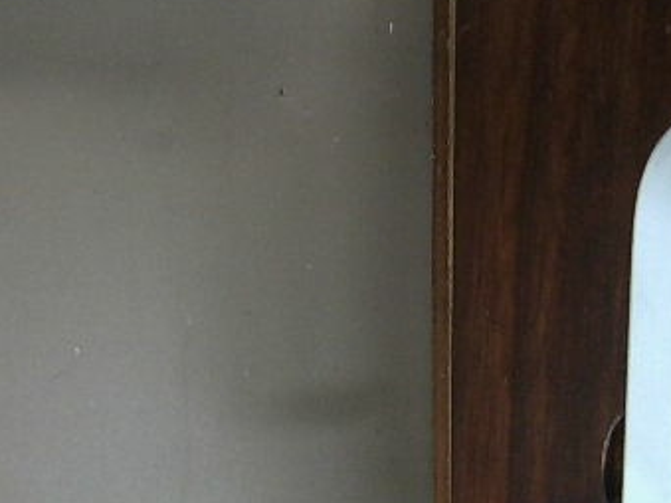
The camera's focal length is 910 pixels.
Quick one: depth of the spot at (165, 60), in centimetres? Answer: 27.1
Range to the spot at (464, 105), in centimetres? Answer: 28.1
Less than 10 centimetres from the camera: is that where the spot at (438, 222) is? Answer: nope
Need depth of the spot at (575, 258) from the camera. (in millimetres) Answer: 233
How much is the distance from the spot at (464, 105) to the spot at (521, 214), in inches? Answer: 1.8
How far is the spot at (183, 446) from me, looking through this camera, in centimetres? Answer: 28.6
